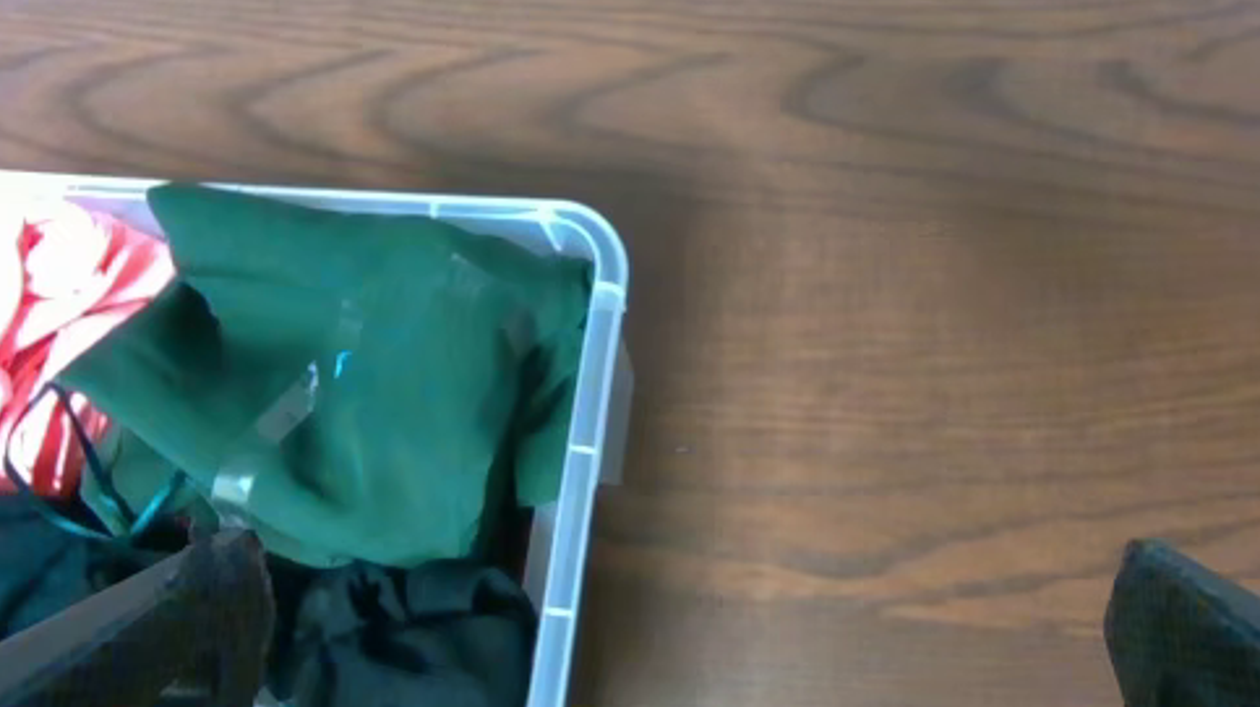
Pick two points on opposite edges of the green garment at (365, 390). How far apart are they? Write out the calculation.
True size ≈ 17.5 cm
Edge pixels: (91, 349), (566, 421)
Size in the image = √((566 - 91)² + (421 - 349)²) = 480 px
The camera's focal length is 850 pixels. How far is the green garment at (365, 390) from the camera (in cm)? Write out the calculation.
Distance from the camera = focal length × true size / size in the image = 850 × 17.5 / 480 = 31.0 cm
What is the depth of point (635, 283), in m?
0.440
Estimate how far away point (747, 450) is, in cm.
40.6
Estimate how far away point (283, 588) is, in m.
0.294
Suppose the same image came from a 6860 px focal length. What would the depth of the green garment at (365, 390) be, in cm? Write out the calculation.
Distance from the camera = focal length × true size / size in the image = 6860 × 17.5 / 480 = 250.1 cm
